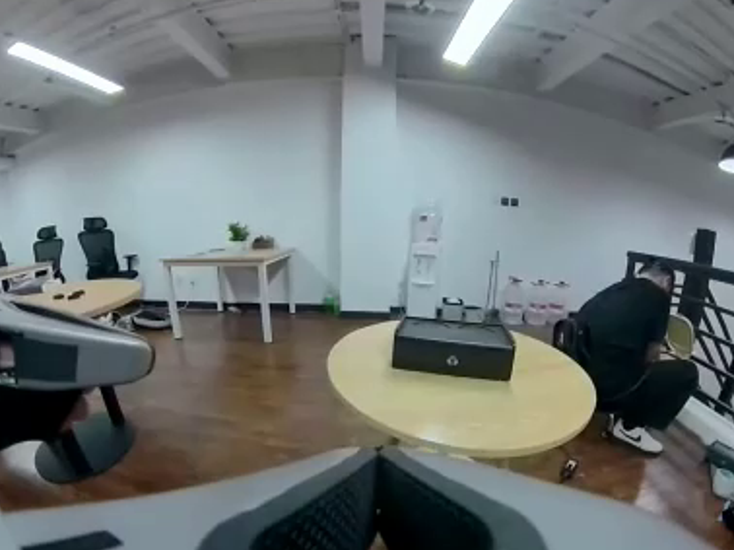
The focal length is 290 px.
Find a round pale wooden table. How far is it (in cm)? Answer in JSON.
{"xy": [412, 401], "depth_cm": 46.9}
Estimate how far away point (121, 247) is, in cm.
303.8
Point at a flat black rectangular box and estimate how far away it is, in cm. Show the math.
Position in the image: (455, 350)
Edge pixels: (392, 340), (516, 354)
Size in pixels = √((516 - 392)² + (354 - 340)²) = 125 px
Real size ≈ 23.8 cm
Depth = focal length · real size / size in pixels = 290 · 23.8 / 125 = 55.2 cm
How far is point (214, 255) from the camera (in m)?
2.347
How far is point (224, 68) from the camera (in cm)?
235.0
